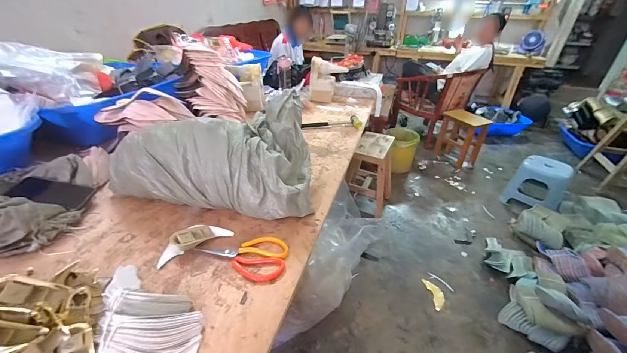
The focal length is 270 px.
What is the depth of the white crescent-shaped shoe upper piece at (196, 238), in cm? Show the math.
Edge pixels: (156, 267), (233, 232)
True size across the view ≈ 18.3 cm
Apparent size = √((233 − 156)² + (267 − 232)²) = 85 px
Distance from the camera = focal length × true size ÷ apparent size = 270 × 18.3 ÷ 85 = 58.1 cm
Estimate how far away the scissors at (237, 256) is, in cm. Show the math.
Edge pixels: (201, 251), (277, 237)
True size across the view ≈ 16.2 cm
Apparent size = √((277 − 201)² + (251 − 237)²) = 77 px
Distance from the camera = focal length × true size ÷ apparent size = 270 × 16.2 ÷ 77 = 56.8 cm
